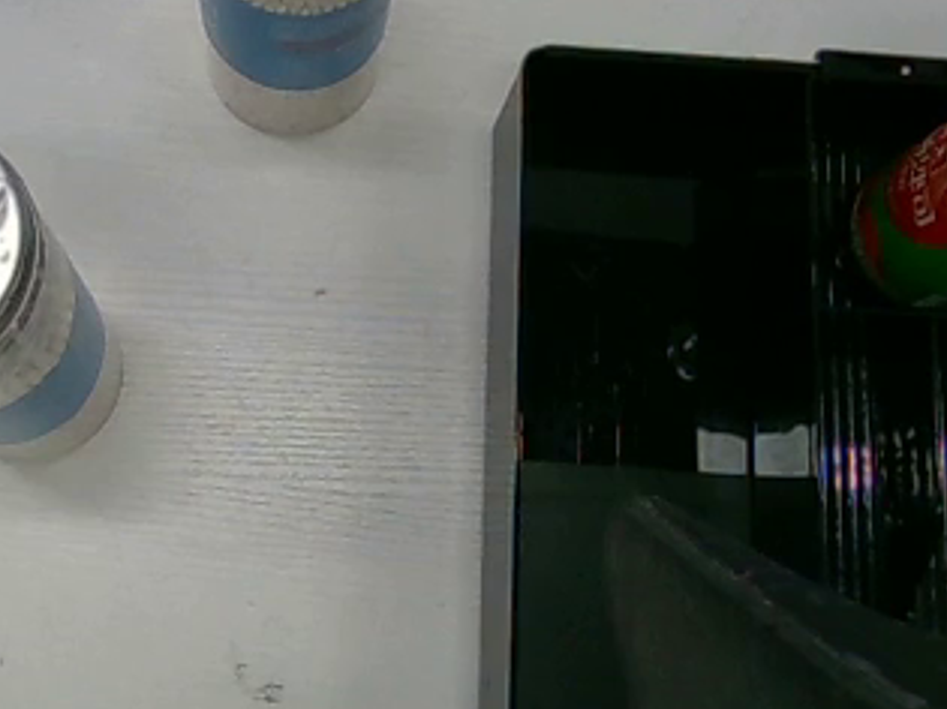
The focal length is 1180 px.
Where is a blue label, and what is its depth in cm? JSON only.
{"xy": [284, 49], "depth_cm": 33.6}
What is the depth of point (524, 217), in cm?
34.4
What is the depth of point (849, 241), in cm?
37.9
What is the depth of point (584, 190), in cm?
39.9
